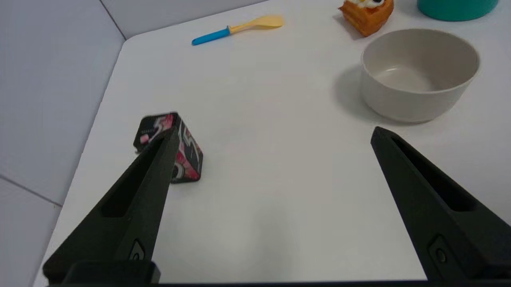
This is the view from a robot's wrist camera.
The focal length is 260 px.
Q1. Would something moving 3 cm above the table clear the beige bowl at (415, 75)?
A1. nope

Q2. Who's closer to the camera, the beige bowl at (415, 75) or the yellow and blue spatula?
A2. the beige bowl

